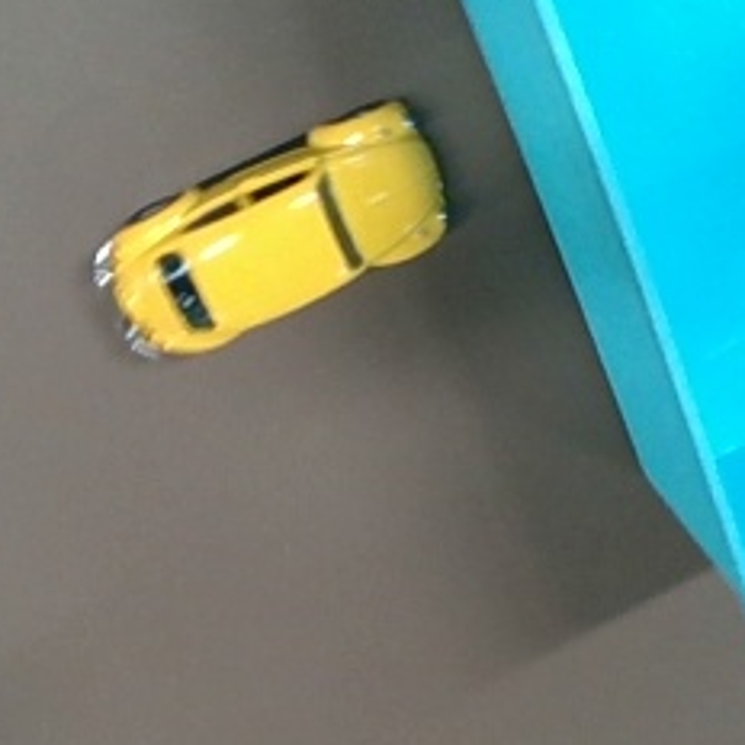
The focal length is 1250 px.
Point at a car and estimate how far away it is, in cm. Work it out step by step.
Position in the image: (277, 236)
Edge pixels: (114, 308), (435, 160)
Size in the image = √((435 - 114)² + (308 - 160)²) = 353 px
Real size ≈ 10.8 cm
Depth = focal length · real size / size in the image = 1250 · 10.8 / 353 = 38.2 cm
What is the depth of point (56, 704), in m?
0.451
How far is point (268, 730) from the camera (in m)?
0.473
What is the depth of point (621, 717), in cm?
50.4
